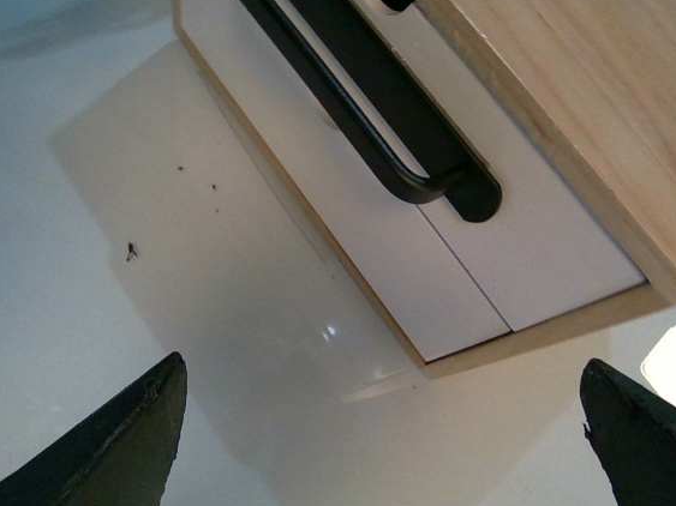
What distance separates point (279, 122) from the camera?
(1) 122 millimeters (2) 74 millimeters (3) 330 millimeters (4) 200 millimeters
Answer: (3)
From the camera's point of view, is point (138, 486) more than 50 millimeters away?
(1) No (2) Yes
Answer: (2)
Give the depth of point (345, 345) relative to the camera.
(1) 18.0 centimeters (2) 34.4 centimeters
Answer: (2)
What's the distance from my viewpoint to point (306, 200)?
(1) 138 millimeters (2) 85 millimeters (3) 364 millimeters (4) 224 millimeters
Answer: (3)
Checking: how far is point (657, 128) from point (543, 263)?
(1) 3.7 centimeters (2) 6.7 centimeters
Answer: (2)
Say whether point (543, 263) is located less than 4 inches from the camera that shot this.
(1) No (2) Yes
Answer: (1)
